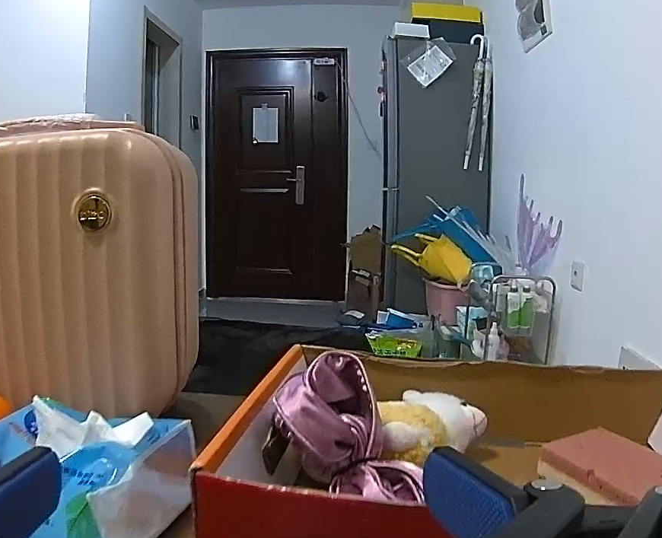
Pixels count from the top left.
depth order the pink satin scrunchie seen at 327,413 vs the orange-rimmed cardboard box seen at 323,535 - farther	The pink satin scrunchie
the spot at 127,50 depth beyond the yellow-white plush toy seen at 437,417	257 centimeters
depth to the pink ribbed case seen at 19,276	37 centimeters
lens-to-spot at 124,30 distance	286 centimeters
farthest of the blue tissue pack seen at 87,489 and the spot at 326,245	The spot at 326,245
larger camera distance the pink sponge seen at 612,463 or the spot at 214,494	The pink sponge seen at 612,463
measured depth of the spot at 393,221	295 centimeters
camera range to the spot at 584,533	9 centimeters
